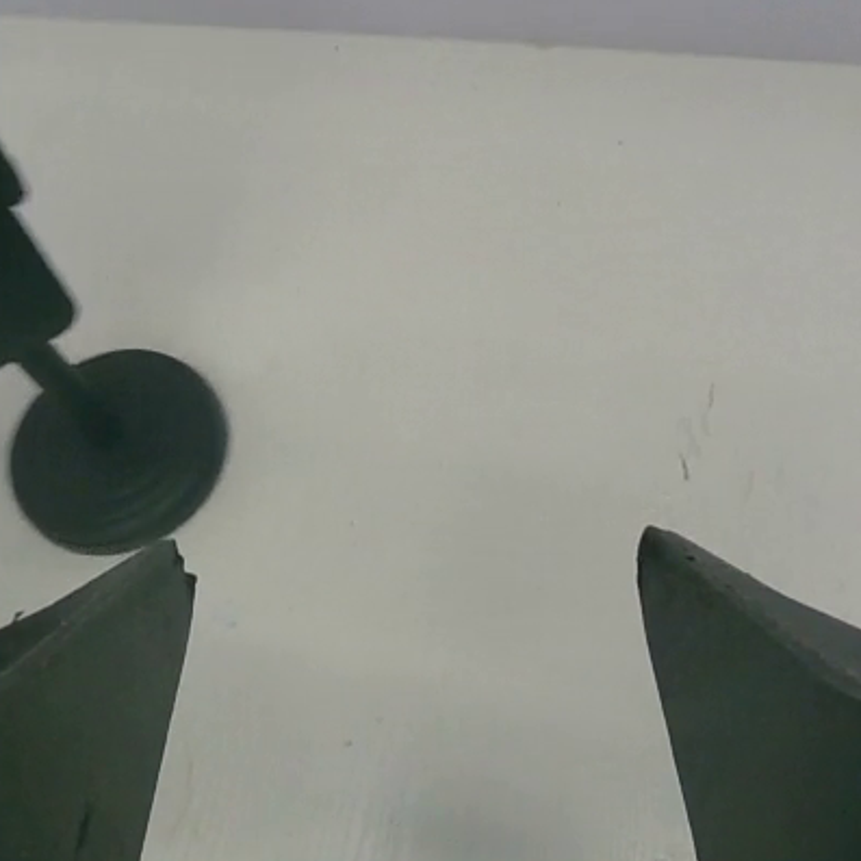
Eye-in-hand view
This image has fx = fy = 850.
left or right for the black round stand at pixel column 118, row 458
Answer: Left.
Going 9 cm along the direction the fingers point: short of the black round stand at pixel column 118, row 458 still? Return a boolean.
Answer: True
